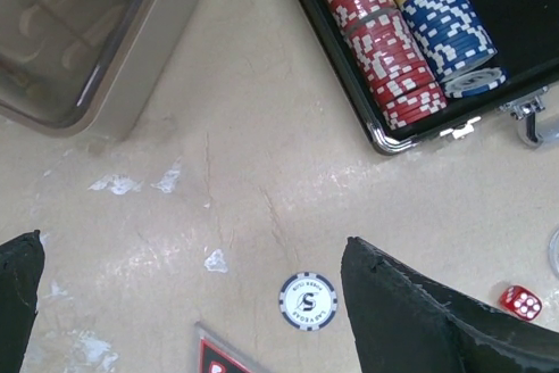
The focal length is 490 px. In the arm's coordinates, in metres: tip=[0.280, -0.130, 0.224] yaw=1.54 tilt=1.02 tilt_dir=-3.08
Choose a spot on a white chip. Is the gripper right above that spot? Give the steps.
White chip: pixel (307, 301)
Going straight down, the gripper lands at: (244, 247)
Error right in the image ≈ 0.044 m
Error up in the image ≈ -0.038 m
Image right, in the arm's axes = (cos(yaw), sin(yaw)) = (cos(1.54), sin(1.54)) = (0.031, 1.000)
Image up, in the arm's axes = (-sin(yaw), cos(yaw)) = (-1.000, 0.031)
Move = error right × image right + error up × image up = 0.044 × (0.031, 1.000) + (-0.038) × (-1.000, 0.031) = (0.039, 0.043) m
Target = tip + move = (0.280, -0.130) + (0.039, 0.043) = (0.319, -0.087) m
Distance to move = √(0.039² + 0.043²) = 0.058 m
Lined up (within 0.02 m)? 0.058 ≥ 0.02, so no
